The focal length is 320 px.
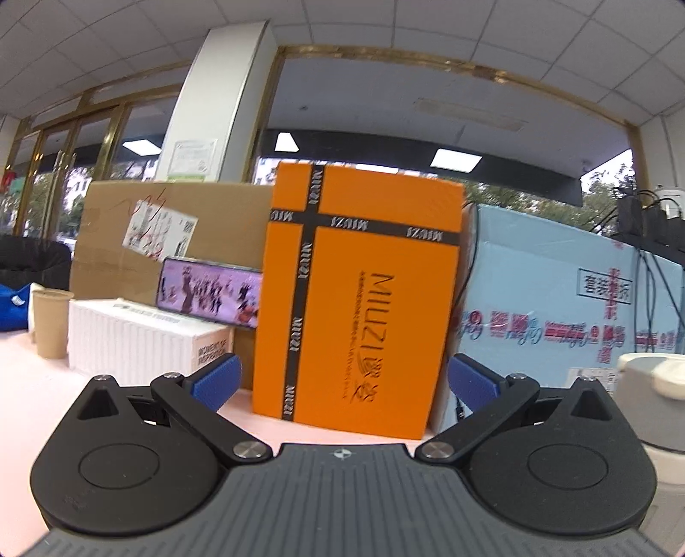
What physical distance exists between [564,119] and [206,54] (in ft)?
10.331

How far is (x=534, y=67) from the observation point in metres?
1.734

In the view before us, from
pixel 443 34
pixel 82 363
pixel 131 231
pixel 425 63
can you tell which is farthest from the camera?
pixel 425 63

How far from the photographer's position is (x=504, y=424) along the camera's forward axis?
0.228 feet

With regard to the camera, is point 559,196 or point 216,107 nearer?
point 216,107

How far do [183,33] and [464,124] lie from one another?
2.882 m

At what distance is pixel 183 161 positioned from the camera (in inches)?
67.78

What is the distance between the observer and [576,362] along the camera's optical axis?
1.123 ft

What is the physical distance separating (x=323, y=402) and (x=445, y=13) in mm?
2289

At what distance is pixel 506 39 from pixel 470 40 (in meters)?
0.269

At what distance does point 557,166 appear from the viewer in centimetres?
323.6

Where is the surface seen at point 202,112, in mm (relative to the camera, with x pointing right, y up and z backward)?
(-903, 1082, -1712)

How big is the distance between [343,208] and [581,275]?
12.93 inches

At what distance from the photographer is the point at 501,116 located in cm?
263.3

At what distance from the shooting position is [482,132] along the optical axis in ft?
10.029

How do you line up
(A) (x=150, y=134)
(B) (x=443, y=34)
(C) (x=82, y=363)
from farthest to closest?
1. (A) (x=150, y=134)
2. (B) (x=443, y=34)
3. (C) (x=82, y=363)

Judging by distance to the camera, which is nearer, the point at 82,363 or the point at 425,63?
the point at 82,363

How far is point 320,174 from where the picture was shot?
327 millimetres

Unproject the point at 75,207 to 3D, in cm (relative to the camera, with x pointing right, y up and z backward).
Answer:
(-299.7, 81.9, -258.4)

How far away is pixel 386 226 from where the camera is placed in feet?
1.068

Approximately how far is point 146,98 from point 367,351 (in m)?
3.204

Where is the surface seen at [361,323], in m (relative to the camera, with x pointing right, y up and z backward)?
(0.019, -0.044, -0.332)

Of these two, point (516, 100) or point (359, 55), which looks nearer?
point (359, 55)
